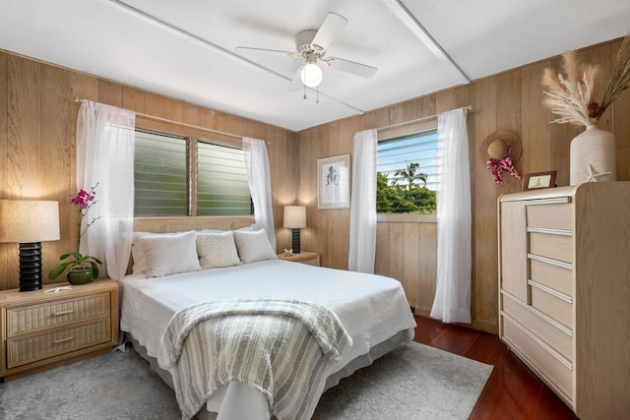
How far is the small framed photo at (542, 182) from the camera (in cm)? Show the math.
Edges: (523, 182), (556, 178)
Real size ≈ 26.1 cm
Size in pixels = √((556 − 523)² + (182 − 178)²) = 33 px
Focal length ≈ 300 px
Depth = focal length × real size / size in pixels = 300 × 26.1 / 33 = 237.3 cm
